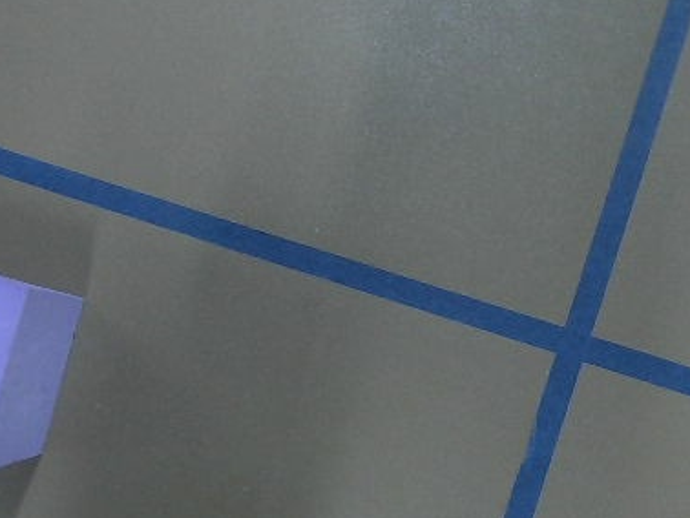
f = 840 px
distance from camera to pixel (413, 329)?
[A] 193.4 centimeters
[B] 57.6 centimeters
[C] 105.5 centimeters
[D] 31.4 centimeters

D

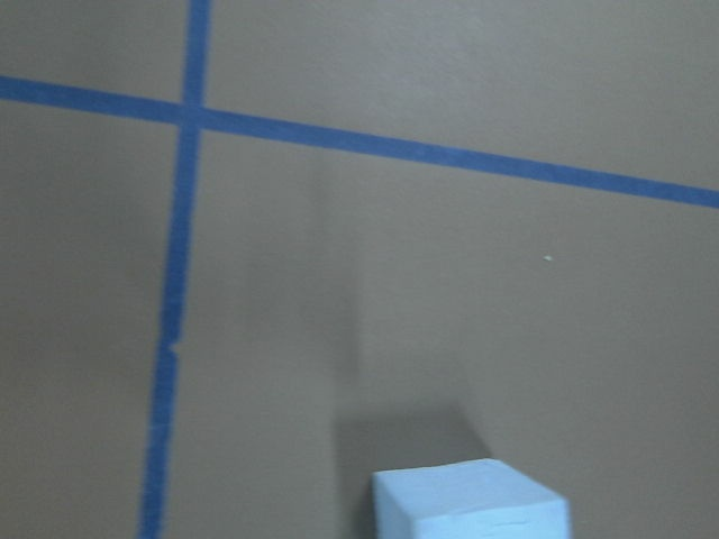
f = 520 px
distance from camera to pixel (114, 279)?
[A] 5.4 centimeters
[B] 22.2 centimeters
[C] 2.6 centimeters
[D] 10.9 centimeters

B

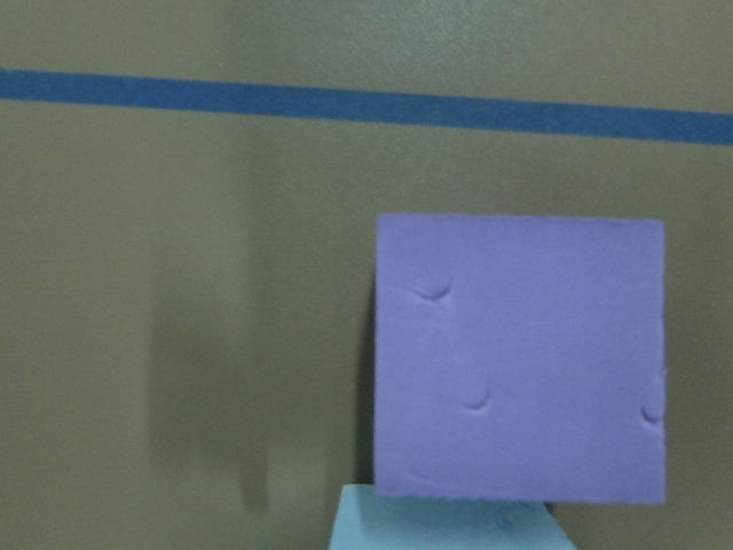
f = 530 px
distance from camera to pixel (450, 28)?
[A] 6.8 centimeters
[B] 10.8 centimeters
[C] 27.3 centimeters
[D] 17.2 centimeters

D

